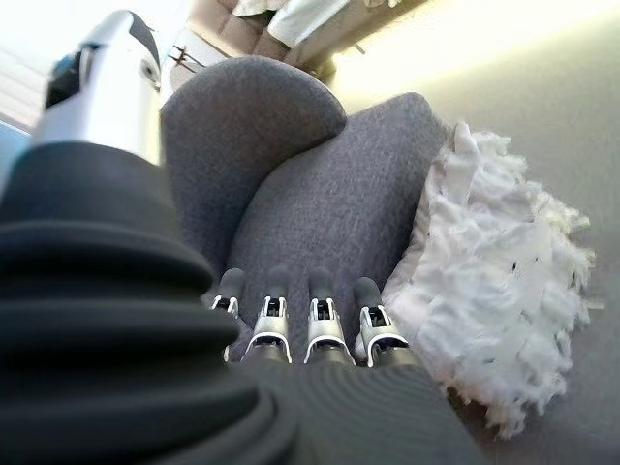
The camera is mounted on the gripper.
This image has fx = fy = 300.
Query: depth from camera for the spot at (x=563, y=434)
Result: 18.7 in
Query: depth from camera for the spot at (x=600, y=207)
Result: 22.2 in
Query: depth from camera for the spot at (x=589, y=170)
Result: 23.7 in
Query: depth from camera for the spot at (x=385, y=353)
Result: 4.2 in
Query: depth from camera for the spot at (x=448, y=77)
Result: 40.1 in
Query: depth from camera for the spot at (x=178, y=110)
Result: 33.4 in
